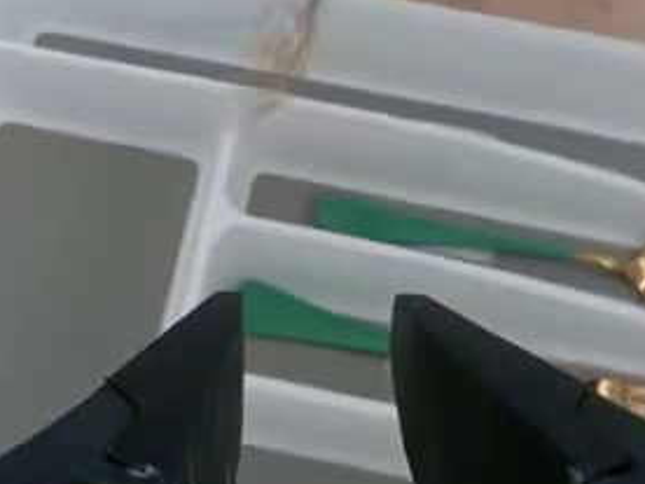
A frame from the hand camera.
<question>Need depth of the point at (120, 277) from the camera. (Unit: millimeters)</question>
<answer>about 305mm</answer>
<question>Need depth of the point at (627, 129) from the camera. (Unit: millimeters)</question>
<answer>about 380mm</answer>
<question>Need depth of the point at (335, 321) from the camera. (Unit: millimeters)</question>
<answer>about 308mm</answer>
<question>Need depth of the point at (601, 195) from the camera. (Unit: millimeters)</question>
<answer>about 337mm</answer>
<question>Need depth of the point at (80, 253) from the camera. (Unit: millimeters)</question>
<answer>about 306mm</answer>
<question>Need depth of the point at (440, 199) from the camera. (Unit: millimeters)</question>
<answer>about 344mm</answer>
